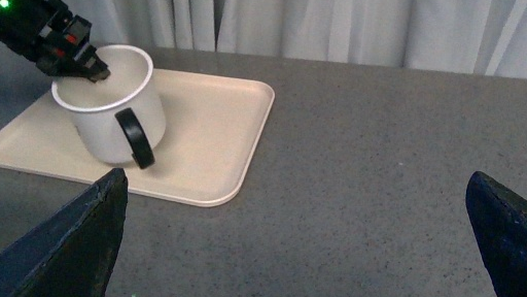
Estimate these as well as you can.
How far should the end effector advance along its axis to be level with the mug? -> It's 9.6 in.
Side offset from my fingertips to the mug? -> It comes to 5.8 in to the left.
